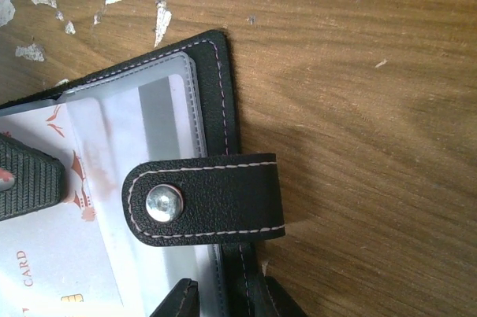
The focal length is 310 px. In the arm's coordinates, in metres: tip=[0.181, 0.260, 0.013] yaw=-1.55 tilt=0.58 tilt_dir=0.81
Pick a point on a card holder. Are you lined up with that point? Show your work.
Card holder: pixel (207, 47)
Going straight down, the gripper lands at: (227, 295)
Offset right in the picture ≈ -0.005 m
Offset up in the picture ≈ 0.076 m
Picture right, in the arm's axes = (cos(yaw), sin(yaw)) = (cos(-1.55), sin(-1.55)) = (0.021, -1.000)
Picture up, in the arm's axes = (-sin(yaw), cos(yaw)) = (1.000, 0.021)
Move = offset right × picture right + offset up × picture up = -0.005 × (0.021, -1.000) + 0.076 × (1.000, 0.021) = (0.076, 0.007) m
Goal = tip + move = (0.181, 0.260) + (0.076, 0.007) = (0.257, 0.267) m
Distance to move = √(0.076² + 0.007²) = 0.076 m
Lined up (within 0.02 m)? 0.076 ≥ 0.02, so no
